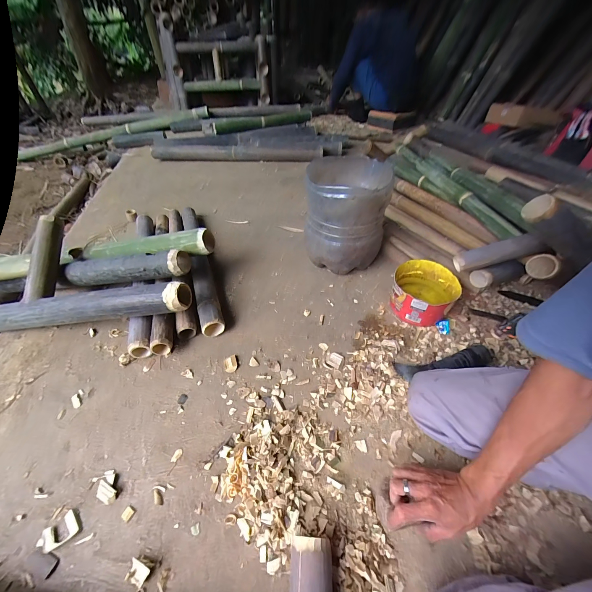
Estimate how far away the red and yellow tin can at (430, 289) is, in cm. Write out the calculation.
Edges: (391, 293), (462, 293)
Real size ≈ 19.1 cm
Size in pixels = 462 - 391 = 71 px
Focal length ≈ 260 px
Depth = focal length × real size / size in pixels = 260 × 19.1 / 71 = 69.9 cm
